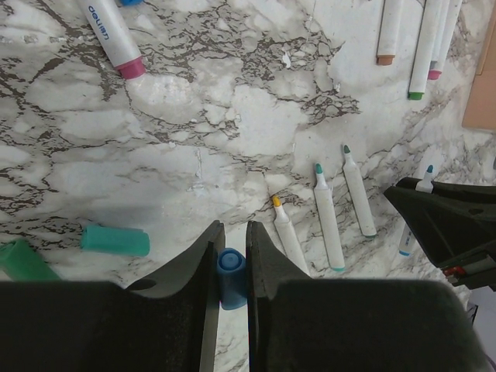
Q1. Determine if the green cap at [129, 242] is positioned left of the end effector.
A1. Yes.

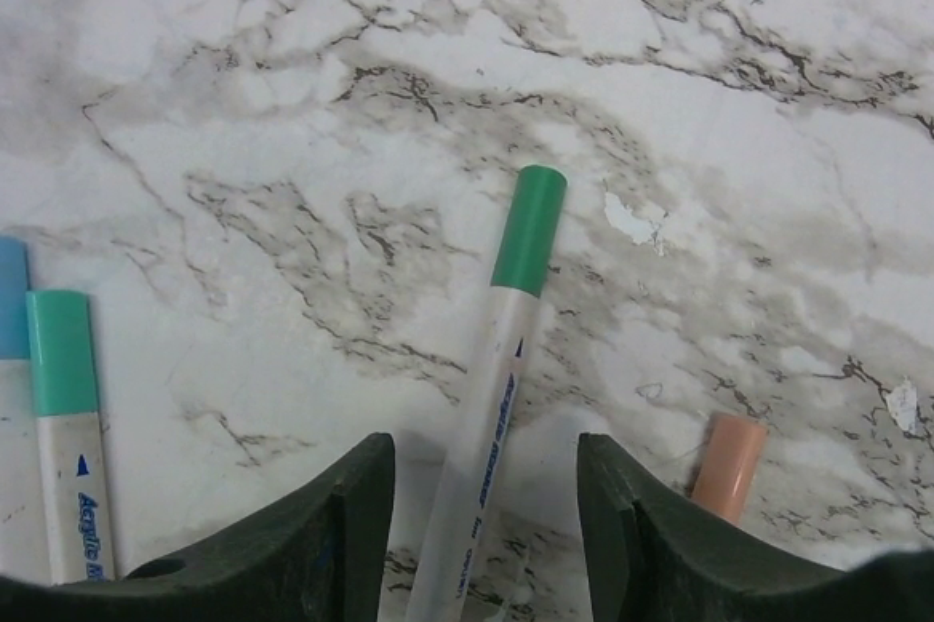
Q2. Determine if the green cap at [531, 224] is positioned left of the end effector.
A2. No.

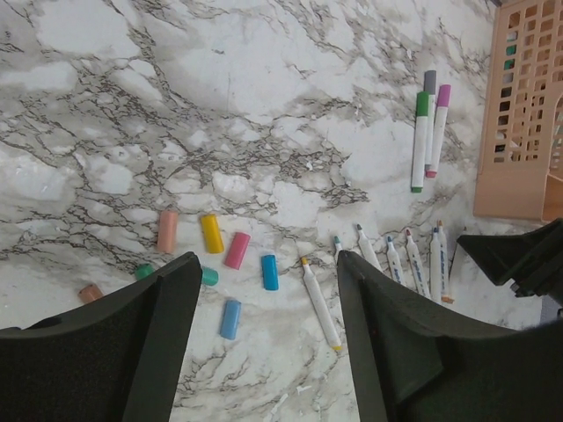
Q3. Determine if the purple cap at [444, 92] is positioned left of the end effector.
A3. No.

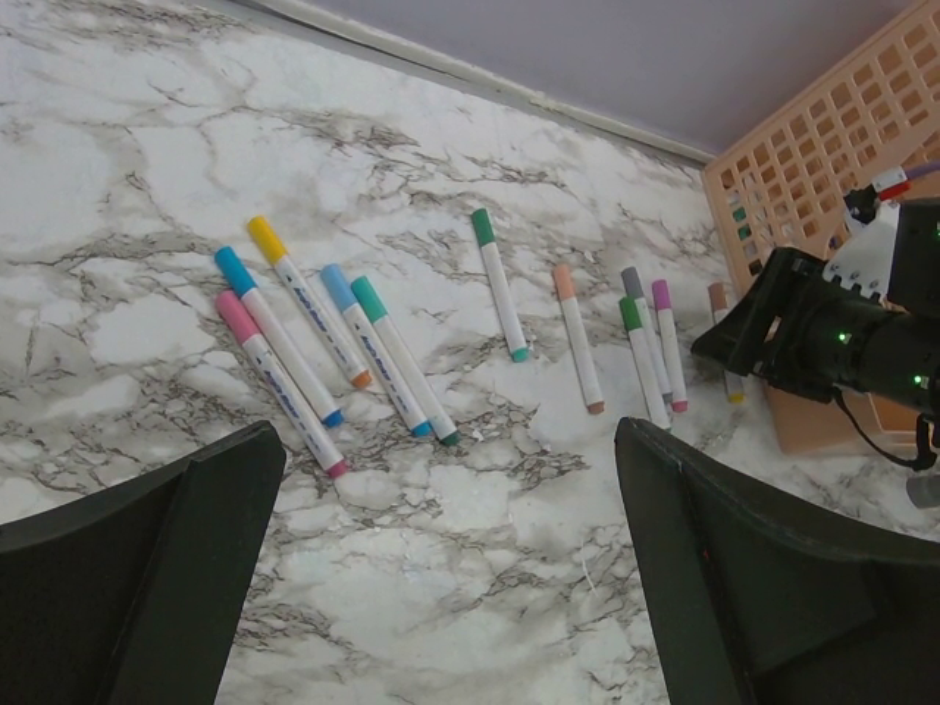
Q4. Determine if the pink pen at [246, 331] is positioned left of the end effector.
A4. Yes.

